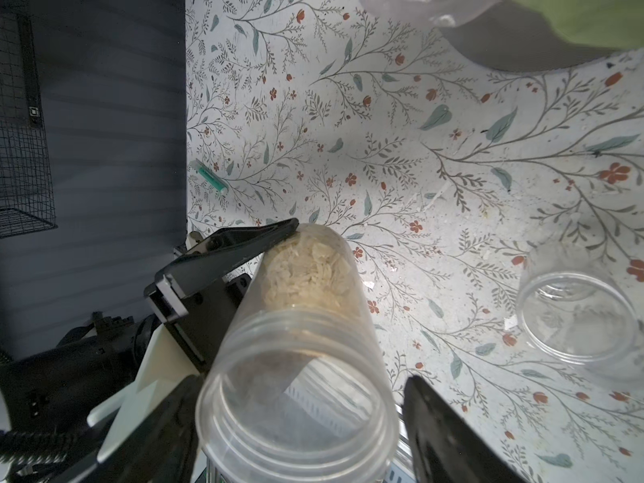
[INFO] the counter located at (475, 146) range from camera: 11.2 in
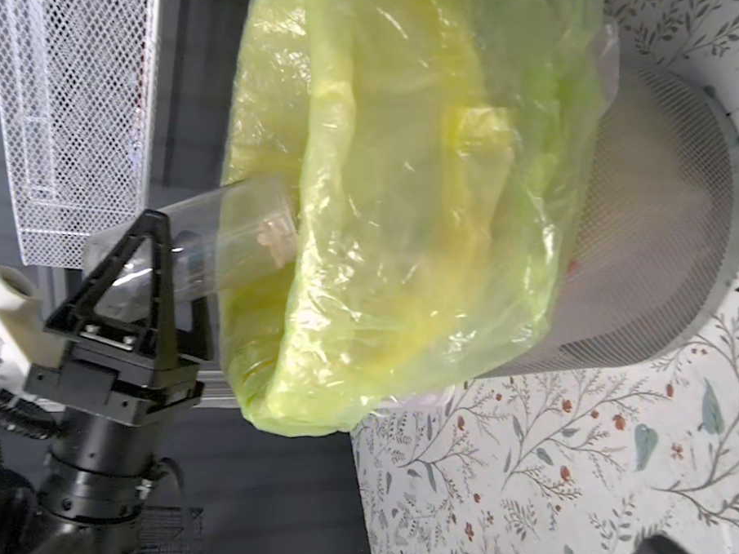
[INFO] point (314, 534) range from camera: 35.3 in
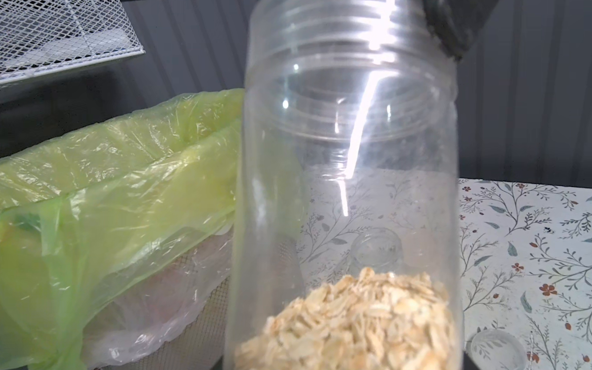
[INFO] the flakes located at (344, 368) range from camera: 2.2 in
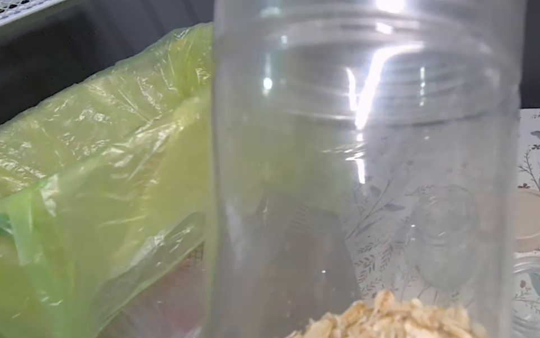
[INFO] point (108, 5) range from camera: 22.0 in
